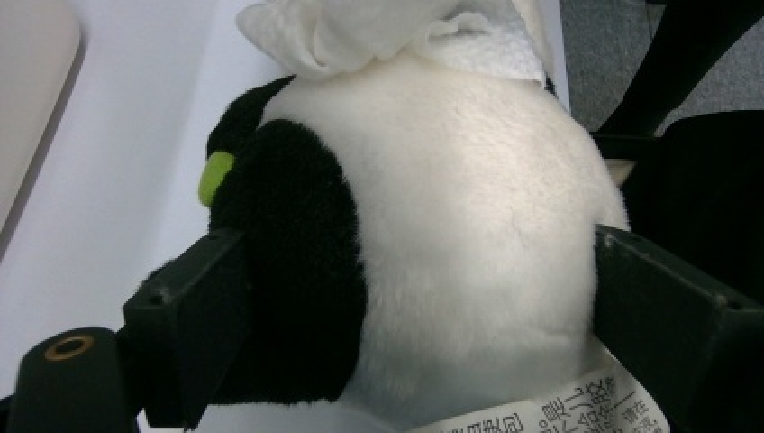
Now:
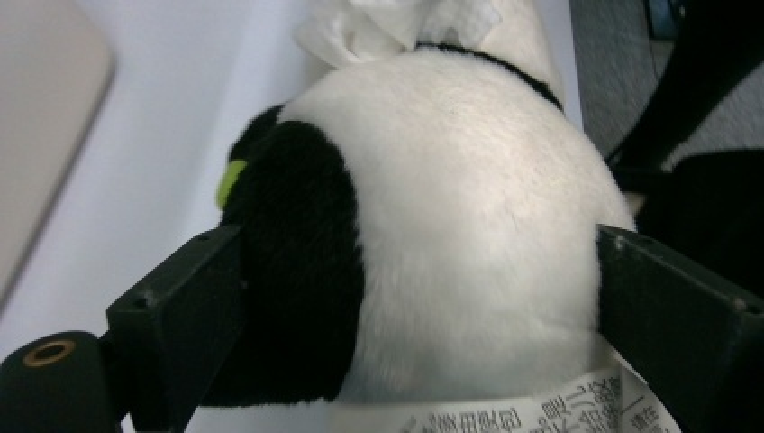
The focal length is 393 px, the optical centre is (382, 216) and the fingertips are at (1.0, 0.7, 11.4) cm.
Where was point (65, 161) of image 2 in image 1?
[39, 143]
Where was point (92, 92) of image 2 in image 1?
[63, 68]
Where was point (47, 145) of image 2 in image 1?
[18, 125]
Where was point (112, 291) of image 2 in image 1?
[95, 279]
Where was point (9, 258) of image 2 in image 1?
out of view
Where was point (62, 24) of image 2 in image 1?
out of view
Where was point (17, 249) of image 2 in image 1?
out of view
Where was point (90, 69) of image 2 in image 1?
[59, 42]
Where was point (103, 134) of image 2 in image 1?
[77, 114]
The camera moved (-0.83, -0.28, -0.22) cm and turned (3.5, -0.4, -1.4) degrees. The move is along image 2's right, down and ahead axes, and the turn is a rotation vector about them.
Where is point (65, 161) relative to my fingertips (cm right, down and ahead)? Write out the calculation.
In image 1: (39, 143)
Lens distortion: small
With the camera's turn undone = (39, 143) rotated by (-3.5, 0.4, 1.4) degrees = (49, 160)
Disparity in x = 49 - 65 = -16 px
Pixels from centre = 49 - 382 = -333 px
Depth = (focal length * move right - pixels from centre * move ahead) / disparity = (393 * (-0.83) - (-333) * (-0.22)) / (-16) = (-326.19 - 73.26) / (-16) = -399.45 / (-16) = 25.0 cm
Right of the camera ~ -20.4 cm
Down from the camera ~ -3.6 cm
Offset = (right, down, depth) - fingertips = (-20.4, -3.6, 25.0) - (1.0, 0.7, 11.4) = (-21.4, -4.3, 13.6) cm
If I closed now, would that point be between the fingertips? no
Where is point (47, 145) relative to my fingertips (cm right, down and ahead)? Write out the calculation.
In image 1: (18, 125)
Lens distortion: small
With the camera's turn undone = (18, 125) rotated by (-3.5, 0.4, 1.4) degrees = (30, 142)
Disparity in x = 30 - 47 = -17 px
Pixels from centre = 30 - 382 = -352 px
Depth = (focal length * move right - pixels from centre * move ahead) / disparity = (393 * (-0.83) - (-352) * (-0.22)) / (-17) = (-326.19 - 77.44) / (-17) = -403.63 / (-17) = 23.7 cm
Right of the camera ~ -20.4 cm
Down from the camera ~ -4.4 cm
Offset = (right, down, depth) - fingertips = (-20.4, -4.4, 23.7) - (1.0, 0.7, 11.4) = (-21.4, -5.1, 12.3) cm
If I closed now, would that point be between the fingertips? no
